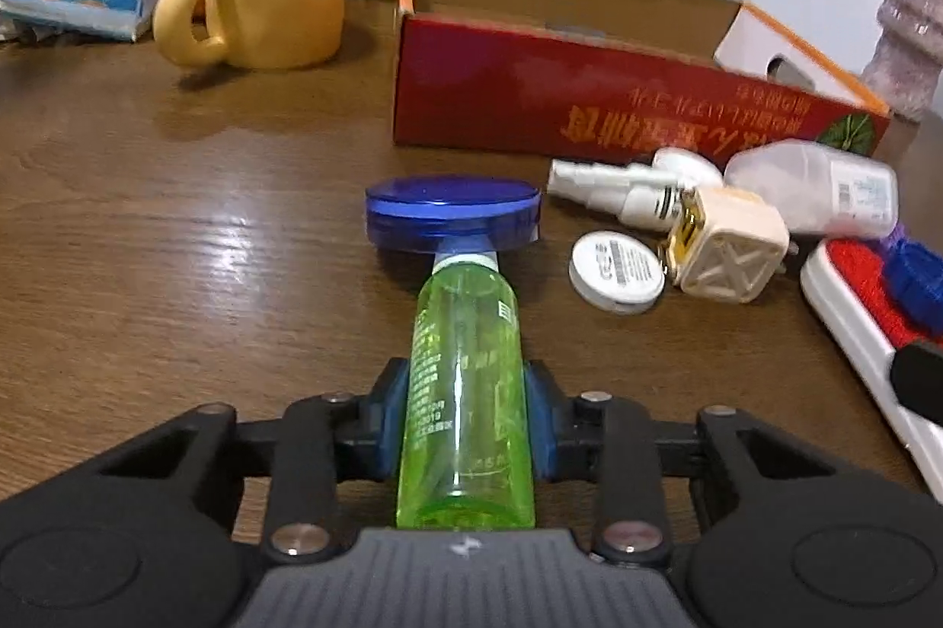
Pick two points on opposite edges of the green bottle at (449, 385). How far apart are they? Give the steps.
Real size ≈ 2.7 cm
Endpoints: (408, 387), (524, 384)
Size in pixels = √((524 − 408)² + (387 − 384)²) = 116 px
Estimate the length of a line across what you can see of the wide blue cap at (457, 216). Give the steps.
Real size ≈ 6.3 cm
Endpoints: (366, 216), (539, 216)
Size in pixels = 539 − 366 = 173 px
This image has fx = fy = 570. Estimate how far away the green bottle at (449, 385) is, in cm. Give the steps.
Distance = focal length × real size / size in pixels = 570 × 2.7 / 116 = 13.3 cm
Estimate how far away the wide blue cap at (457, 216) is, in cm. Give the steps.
Distance = focal length × real size / size in pixels = 570 × 6.3 / 173 = 20.8 cm
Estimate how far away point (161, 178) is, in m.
0.239
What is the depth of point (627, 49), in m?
0.261
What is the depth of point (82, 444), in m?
0.137
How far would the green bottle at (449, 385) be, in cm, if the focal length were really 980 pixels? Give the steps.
Distance = focal length × real size / size in pixels = 980 × 2.7 / 116 = 22.8 cm
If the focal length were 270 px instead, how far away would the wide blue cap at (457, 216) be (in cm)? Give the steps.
Distance = focal length × real size / size in pixels = 270 × 6.3 / 173 = 9.8 cm
